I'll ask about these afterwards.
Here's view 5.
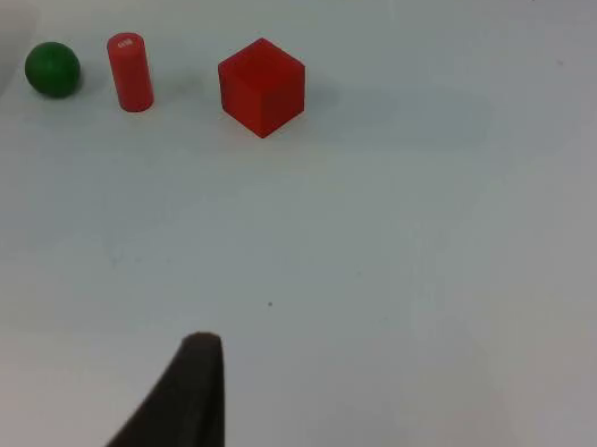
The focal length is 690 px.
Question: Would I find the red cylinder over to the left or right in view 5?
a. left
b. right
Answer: a. left

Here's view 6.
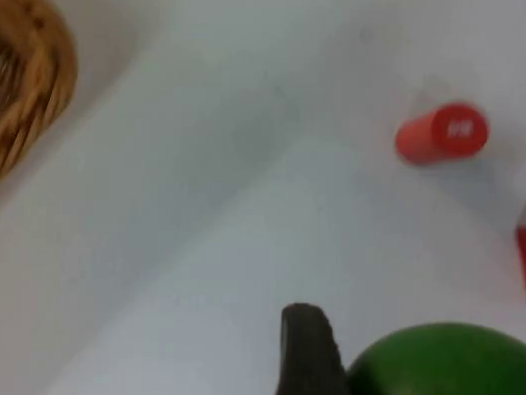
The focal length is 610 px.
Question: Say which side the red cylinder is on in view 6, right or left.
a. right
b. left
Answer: a. right

